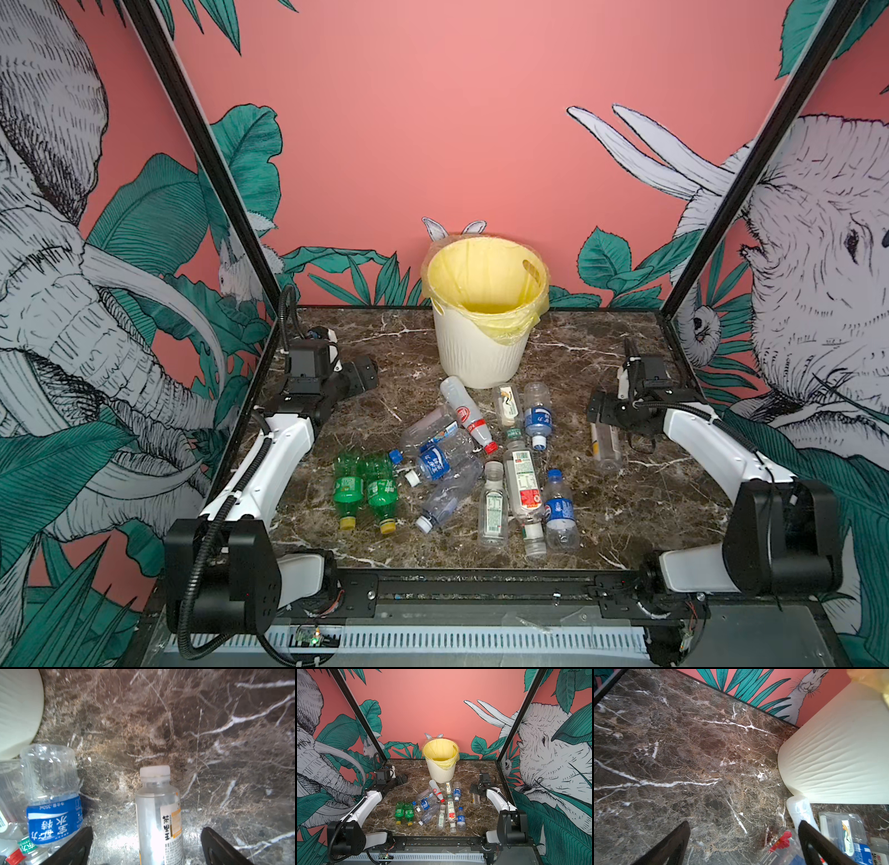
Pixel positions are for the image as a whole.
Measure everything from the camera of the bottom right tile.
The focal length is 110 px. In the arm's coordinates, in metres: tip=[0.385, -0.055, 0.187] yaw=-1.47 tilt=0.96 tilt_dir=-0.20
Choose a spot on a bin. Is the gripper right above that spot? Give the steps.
Bin: at (844, 753)
Going straight down, the gripper lands at: (712, 821)
Offset right in the image ≈ 0.185 m
Offset up in the image ≈ 0.101 m
Image right, in the arm's axes = (cos(yaw), sin(yaw)) = (cos(-1.47), sin(-1.47)) = (0.101, -0.995)
Image up, in the arm's axes = (-sin(yaw), cos(yaw)) = (0.995, 0.101)
Move = offset right × image right + offset up × image up = 0.185 × (0.101, -0.995) + 0.101 × (0.995, 0.101) = (0.119, -0.174) m
New position = tip + move = (0.385, -0.055) + (0.119, -0.174) = (0.504, -0.229) m
Length of the move = √(0.119² + (-0.174)²) = 0.211 m
Lined up (within 0.02 m)? 0.211 ≥ 0.02, so no
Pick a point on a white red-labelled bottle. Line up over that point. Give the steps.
White red-labelled bottle: at (799, 809)
Going straight down, the gripper lands at: (712, 821)
Offset right in the image ≈ 0.196 m
Offset up in the image ≈ 0.022 m
Image right, in the arm's axes = (cos(yaw), sin(yaw)) = (cos(-1.47), sin(-1.47)) = (0.101, -0.995)
Image up, in the arm's axes = (-sin(yaw), cos(yaw)) = (0.995, 0.101)
Move = offset right × image right + offset up × image up = 0.196 × (0.101, -0.995) + 0.022 × (0.995, 0.101) = (0.042, -0.193) m
New position = tip + move = (0.385, -0.055) + (0.042, -0.193) = (0.427, -0.248) m
Length of the move = √(0.042² + (-0.193)²) = 0.198 m
Lined up before the move (within 0.02 m)? 0.198 ≥ 0.02, so no
